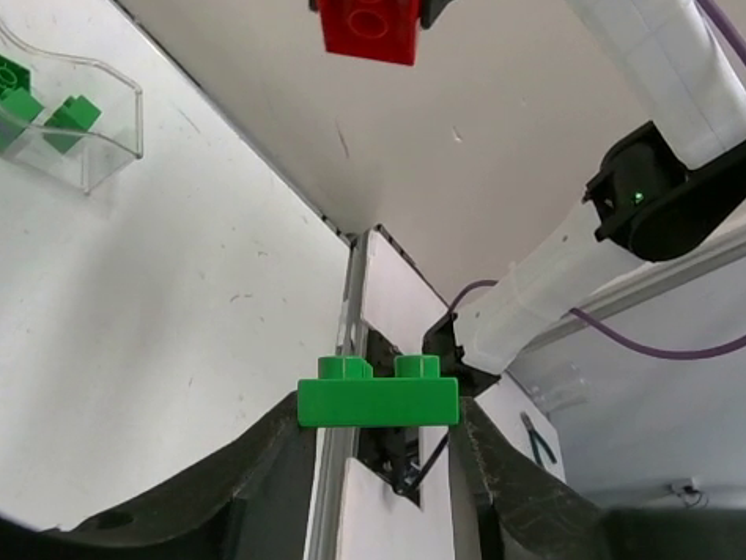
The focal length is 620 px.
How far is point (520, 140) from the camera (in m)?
0.817
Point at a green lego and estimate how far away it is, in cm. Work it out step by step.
Location: (347, 397)
Opposite edges: (297, 393), (456, 390)
Apparent size = √((456 - 297)² + (393 - 390)²) = 159 px
Real size ≈ 3.2 cm
Depth = focal length × real size / apparent size = 620 × 3.2 / 159 = 12.5 cm
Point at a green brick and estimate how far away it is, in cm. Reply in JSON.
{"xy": [77, 114], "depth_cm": 47.3}
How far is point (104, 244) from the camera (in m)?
0.485
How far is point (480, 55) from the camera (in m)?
0.742
